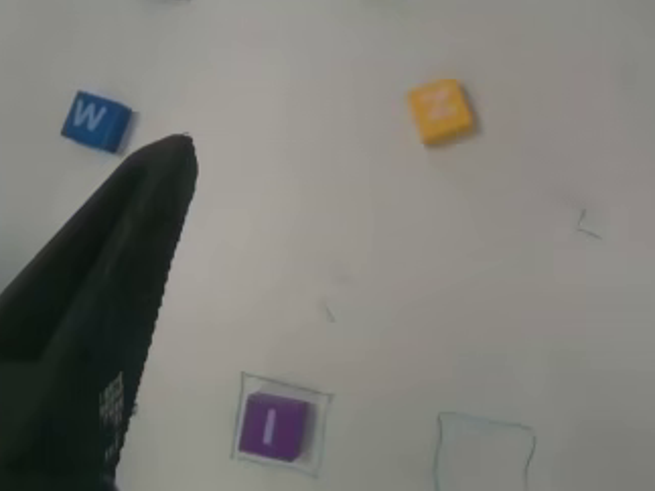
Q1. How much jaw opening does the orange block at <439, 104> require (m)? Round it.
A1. 0.03 meters.

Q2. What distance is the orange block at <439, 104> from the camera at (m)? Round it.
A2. 0.36 meters.

